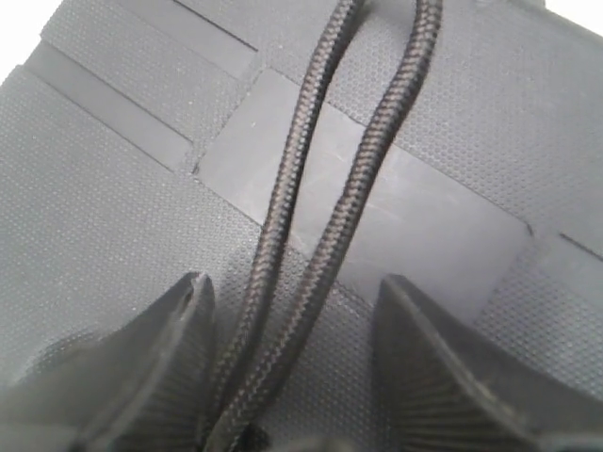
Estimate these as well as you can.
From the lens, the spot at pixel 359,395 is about 13.6 centimeters away.
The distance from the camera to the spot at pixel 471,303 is 13.6 centimeters.
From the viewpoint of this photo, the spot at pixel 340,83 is 15.7 centimeters away.
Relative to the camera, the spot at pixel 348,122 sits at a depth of 15.4 centimeters.
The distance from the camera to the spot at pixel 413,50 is 14.6 centimeters.
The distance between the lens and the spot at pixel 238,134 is 16.1 centimeters.
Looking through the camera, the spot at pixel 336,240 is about 14.3 centimeters away.
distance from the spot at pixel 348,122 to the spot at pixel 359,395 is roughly 8.5 centimeters
